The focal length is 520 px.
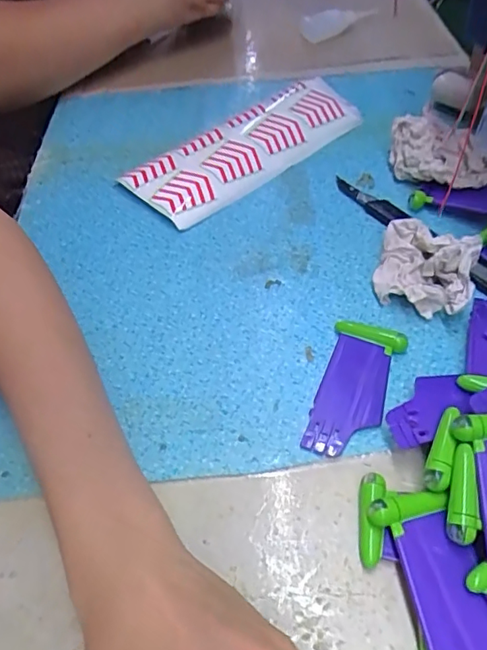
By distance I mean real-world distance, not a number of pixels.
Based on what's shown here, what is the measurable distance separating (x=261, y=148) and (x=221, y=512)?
0.300 meters

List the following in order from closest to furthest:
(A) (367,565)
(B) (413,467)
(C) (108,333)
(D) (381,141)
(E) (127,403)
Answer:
(A) (367,565), (B) (413,467), (E) (127,403), (C) (108,333), (D) (381,141)

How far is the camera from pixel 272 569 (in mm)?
249

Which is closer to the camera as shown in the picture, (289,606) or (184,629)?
(184,629)

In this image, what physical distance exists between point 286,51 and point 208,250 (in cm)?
38.7

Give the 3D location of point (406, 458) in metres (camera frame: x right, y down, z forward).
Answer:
(0.087, 0.072, 0.278)

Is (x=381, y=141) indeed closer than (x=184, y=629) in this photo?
No

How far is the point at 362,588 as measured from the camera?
0.790ft

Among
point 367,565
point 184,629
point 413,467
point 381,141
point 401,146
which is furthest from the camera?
point 381,141

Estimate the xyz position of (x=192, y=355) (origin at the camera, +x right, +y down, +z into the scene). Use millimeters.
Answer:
(-32, 19, 330)

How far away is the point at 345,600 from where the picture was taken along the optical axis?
0.239m

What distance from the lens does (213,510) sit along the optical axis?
0.880ft

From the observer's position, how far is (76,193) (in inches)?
17.31

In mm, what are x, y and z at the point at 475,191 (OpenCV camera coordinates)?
(172, -99, 386)

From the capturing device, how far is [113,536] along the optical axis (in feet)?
0.726

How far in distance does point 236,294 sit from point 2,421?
0.165 m

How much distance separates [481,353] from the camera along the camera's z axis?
307 mm

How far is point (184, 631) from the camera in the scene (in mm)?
192

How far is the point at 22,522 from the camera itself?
0.267 meters

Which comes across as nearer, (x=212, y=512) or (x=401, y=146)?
(x=212, y=512)

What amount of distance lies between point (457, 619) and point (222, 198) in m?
0.319

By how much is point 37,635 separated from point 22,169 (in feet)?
1.692

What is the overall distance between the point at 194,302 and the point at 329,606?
202 millimetres
